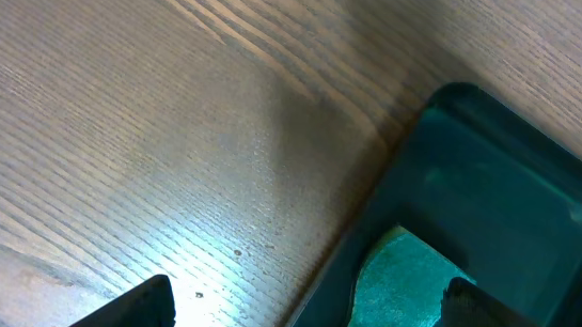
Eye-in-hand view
* **the green sponge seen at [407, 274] left or right of hand:** Right.
* **forward distance from the jaw tips along the approach axis to the green sponge:** 0.101 m.
